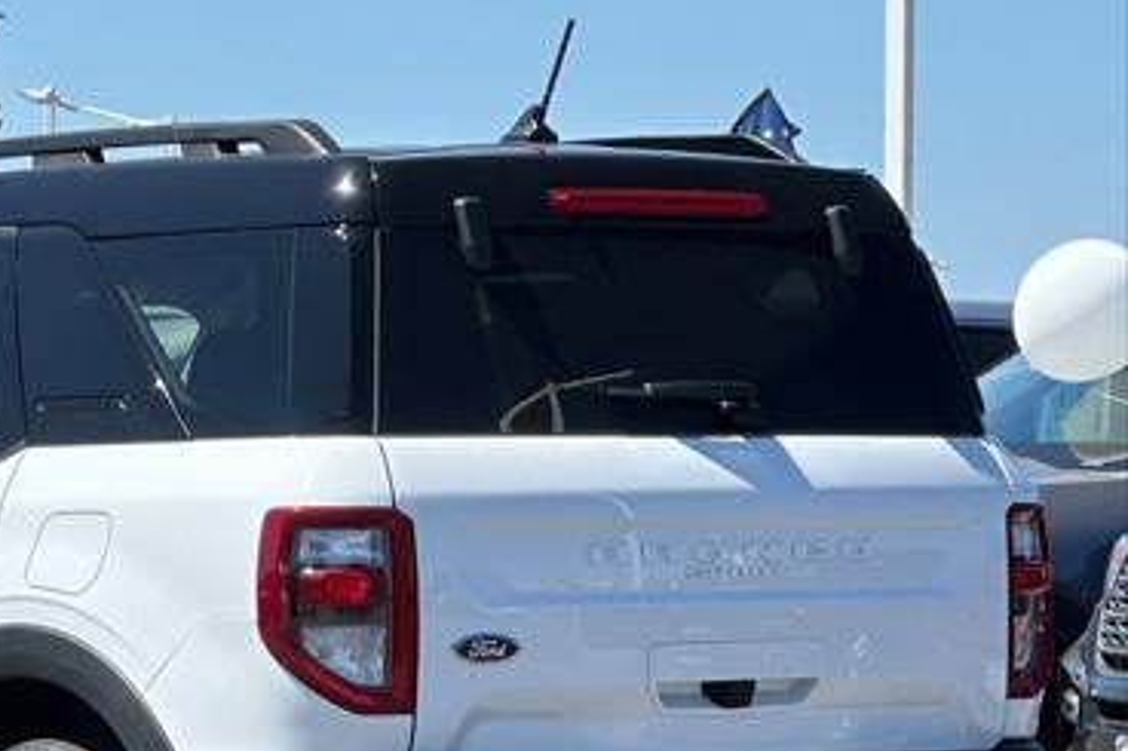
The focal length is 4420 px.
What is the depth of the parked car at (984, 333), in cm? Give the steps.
Edges: (978, 299), (978, 376)
Actual span ≈ 26.4 cm
Apparent span = 376 − 299 = 77 px
Distance = focal length × actual span / apparent span = 4420 × 26.4 / 77 = 1515.4 cm
